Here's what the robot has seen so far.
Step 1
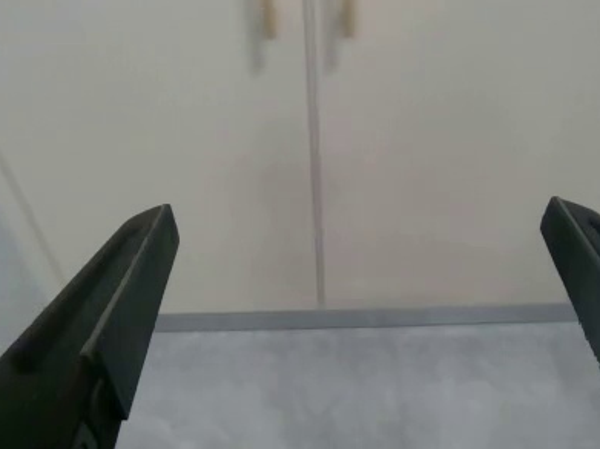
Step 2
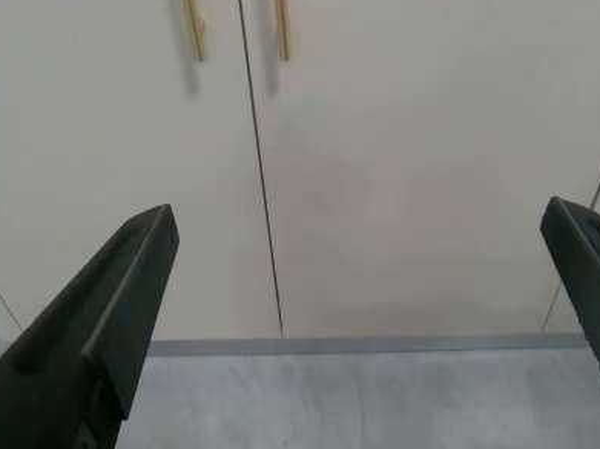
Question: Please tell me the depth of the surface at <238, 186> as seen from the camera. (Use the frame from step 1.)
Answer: 25.8 inches

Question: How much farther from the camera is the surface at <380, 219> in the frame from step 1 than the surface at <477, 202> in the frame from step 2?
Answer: 3.7 inches

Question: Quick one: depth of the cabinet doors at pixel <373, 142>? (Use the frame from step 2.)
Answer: 21.5 inches

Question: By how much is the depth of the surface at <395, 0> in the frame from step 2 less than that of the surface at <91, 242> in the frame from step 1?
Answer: 10.4 inches

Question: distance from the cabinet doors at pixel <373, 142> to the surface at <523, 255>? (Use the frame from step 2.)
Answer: 10.7 inches

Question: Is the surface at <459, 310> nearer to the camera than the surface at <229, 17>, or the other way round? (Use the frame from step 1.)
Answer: The surface at <229, 17>

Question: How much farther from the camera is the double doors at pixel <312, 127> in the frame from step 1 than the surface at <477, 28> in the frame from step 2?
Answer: 5.3 inches

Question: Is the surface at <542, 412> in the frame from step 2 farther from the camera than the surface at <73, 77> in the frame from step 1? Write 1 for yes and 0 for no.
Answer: 1

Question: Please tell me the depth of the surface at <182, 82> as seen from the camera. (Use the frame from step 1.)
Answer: 22.5 inches

